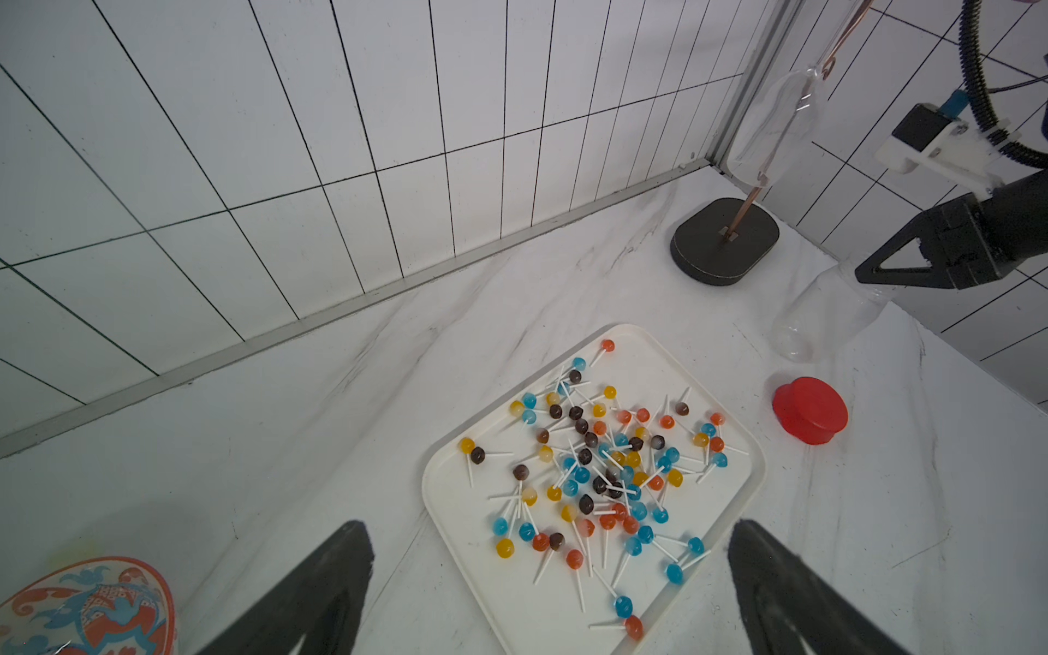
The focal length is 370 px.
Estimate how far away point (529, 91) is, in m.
0.420
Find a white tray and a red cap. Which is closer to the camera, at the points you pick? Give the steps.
White tray: at (536, 619), depth ≈ 29.4 cm
Red cap: at (809, 408), depth ≈ 40.5 cm
Comparison: 29.4 < 40.5
Closer to the camera: white tray
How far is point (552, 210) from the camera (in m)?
0.581
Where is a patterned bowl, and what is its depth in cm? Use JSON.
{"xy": [121, 606], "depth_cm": 24.5}
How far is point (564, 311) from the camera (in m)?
0.472
